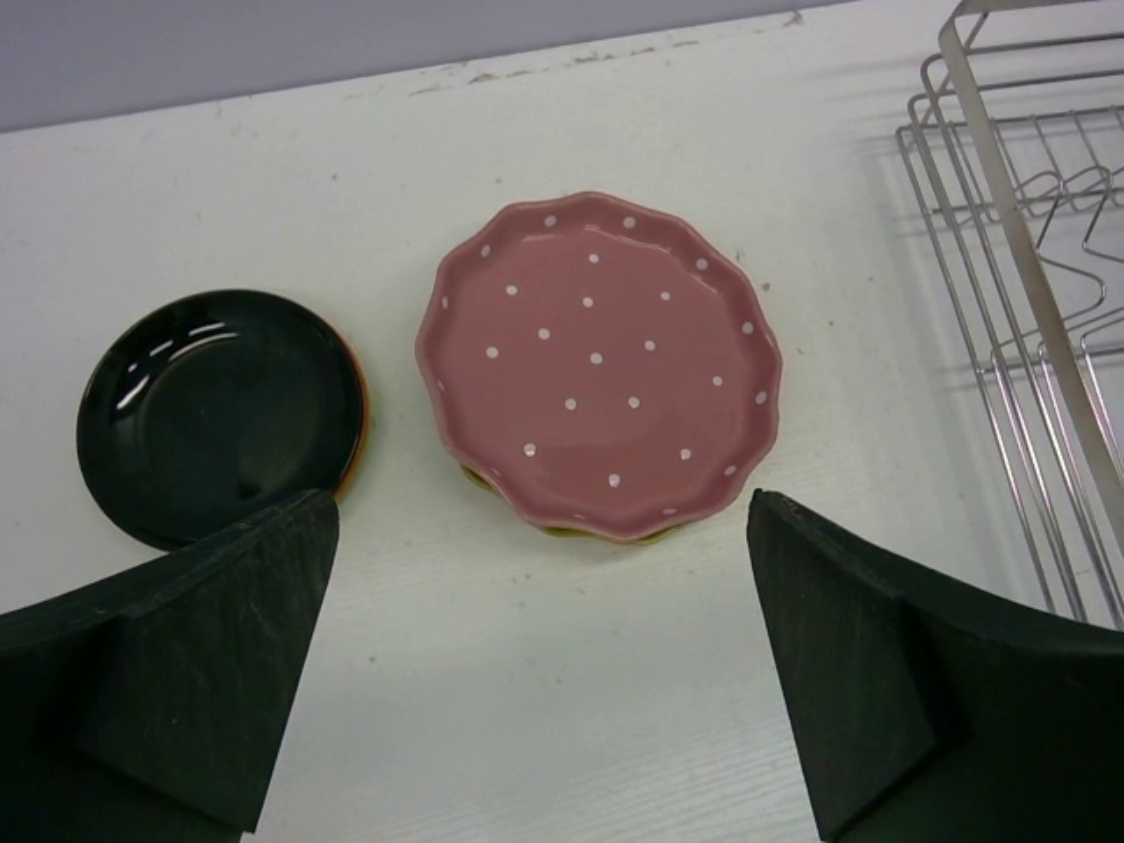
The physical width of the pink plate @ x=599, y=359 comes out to 7.5 inches.
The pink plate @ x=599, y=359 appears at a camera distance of 14.3 inches.
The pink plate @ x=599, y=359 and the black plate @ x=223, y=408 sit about 8.3 inches from each other.
